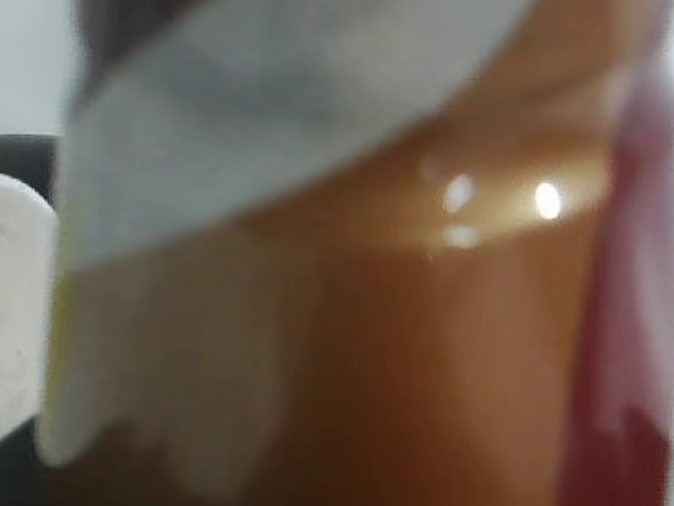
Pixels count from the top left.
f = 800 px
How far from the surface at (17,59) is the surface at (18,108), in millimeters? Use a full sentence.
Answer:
The direct distance between the surface at (18,108) and the surface at (17,59) works out to 19 mm.
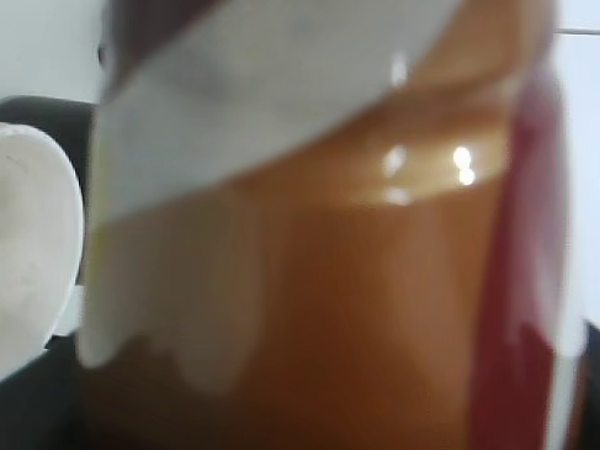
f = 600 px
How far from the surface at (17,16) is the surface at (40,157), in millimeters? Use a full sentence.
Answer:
The direct distance between the surface at (40,157) and the surface at (17,16) works out to 136 mm.
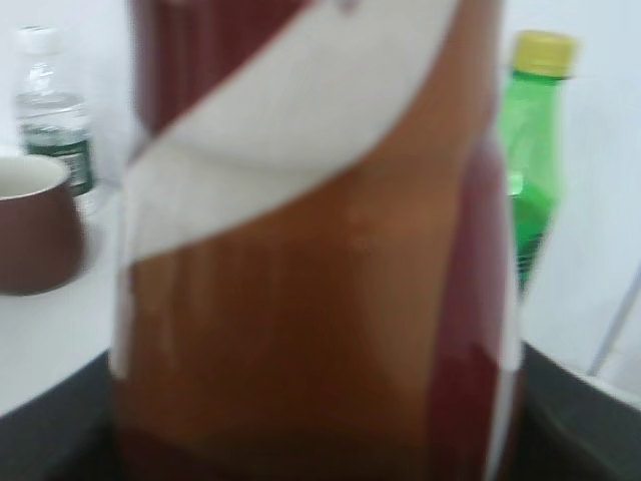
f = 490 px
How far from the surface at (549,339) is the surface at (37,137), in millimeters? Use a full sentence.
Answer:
The direct distance between the surface at (37,137) and the surface at (549,339) works out to 461 mm.
